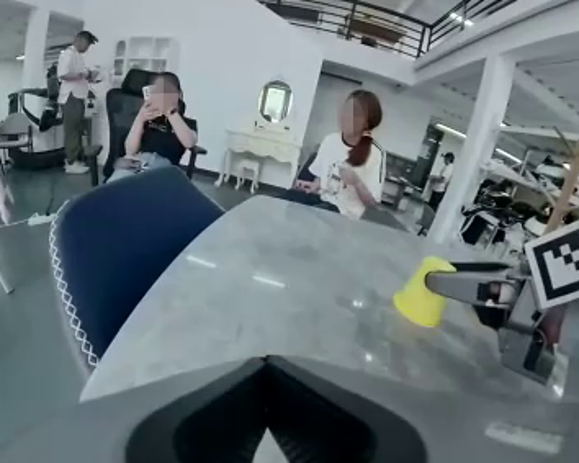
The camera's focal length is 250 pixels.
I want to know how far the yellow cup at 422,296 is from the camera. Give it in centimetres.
The camera is 30.9 cm from the yellow cup at 422,296.

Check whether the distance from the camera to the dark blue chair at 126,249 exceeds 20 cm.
Yes.

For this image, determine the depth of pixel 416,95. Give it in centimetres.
It's 501.9 cm away.

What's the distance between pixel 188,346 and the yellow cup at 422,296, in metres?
About 0.291 m, straight-line.

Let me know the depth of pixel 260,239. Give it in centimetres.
Roughly 42.7 cm.

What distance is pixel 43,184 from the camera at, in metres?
Depth: 1.986 m.

